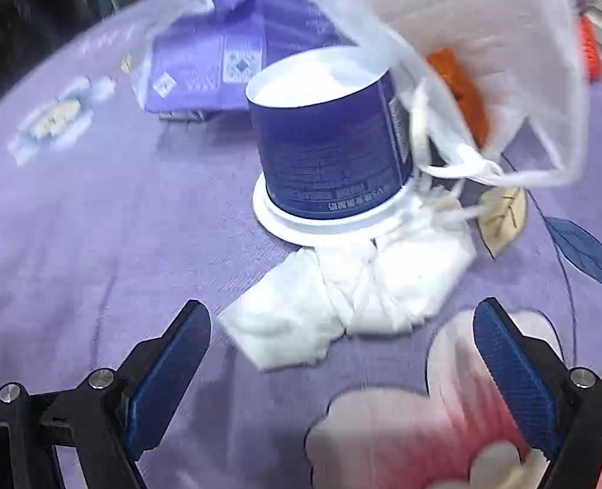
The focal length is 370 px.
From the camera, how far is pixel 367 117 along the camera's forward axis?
0.13 metres

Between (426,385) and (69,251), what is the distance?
206 millimetres

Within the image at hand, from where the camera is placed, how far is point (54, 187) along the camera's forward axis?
0.23 meters

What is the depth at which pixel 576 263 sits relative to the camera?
0.466 ft

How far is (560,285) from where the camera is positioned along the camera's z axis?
138mm

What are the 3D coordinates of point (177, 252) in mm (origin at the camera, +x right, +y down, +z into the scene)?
(-64, 5, 182)

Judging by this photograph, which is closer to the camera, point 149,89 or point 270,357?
point 270,357

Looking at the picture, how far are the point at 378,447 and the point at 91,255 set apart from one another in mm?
177

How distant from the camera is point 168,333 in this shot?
0.10 meters

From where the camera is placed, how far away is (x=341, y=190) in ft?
0.48

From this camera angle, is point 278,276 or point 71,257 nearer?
point 278,276

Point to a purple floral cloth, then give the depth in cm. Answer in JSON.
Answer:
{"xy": [73, 224], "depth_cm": 20.5}

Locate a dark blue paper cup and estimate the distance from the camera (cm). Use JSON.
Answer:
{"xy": [332, 152], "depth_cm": 13.6}

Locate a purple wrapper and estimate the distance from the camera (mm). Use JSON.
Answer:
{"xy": [222, 57], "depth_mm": 187}

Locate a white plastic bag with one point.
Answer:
[478,57]

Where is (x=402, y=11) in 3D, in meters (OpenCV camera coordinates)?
(0.035, -0.083, 0.108)

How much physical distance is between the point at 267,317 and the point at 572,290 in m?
0.14

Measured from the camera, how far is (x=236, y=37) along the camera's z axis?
0.612 feet

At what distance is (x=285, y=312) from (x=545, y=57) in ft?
0.44

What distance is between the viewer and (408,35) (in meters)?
0.11

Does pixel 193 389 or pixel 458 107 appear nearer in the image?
pixel 458 107
